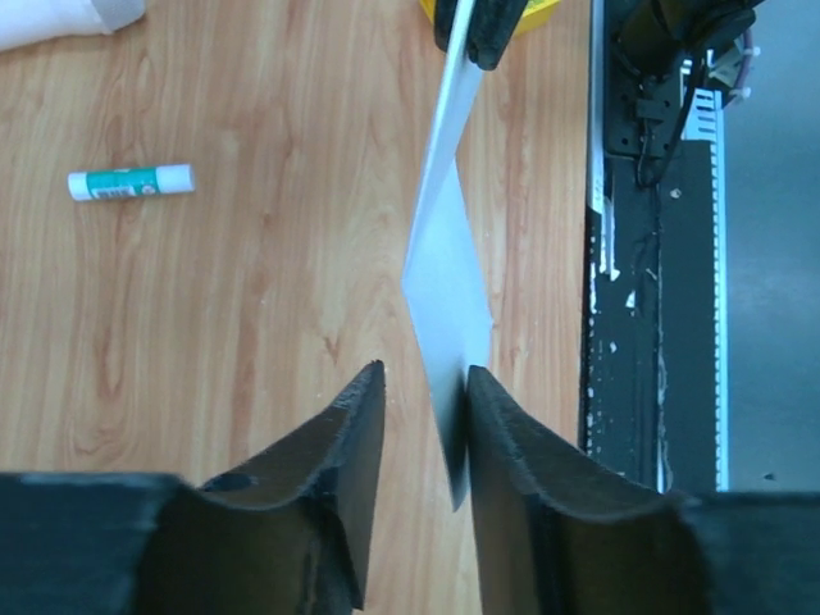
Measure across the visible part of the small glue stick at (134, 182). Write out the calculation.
True size ≈ 8.5 cm
Opposite edges: (68, 187), (193, 178)
Apparent size = √((193 - 68)² + (187 - 178)²) = 125 px
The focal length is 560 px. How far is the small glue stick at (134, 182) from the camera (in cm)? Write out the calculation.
Depth = focal length × true size / apparent size = 560 × 8.5 / 125 = 38.1 cm
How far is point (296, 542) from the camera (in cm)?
5.6
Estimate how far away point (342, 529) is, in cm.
8.6
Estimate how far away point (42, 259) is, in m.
0.395
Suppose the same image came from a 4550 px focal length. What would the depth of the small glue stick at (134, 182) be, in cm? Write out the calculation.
Depth = focal length × true size / apparent size = 4550 × 8.5 / 125 = 309.4 cm
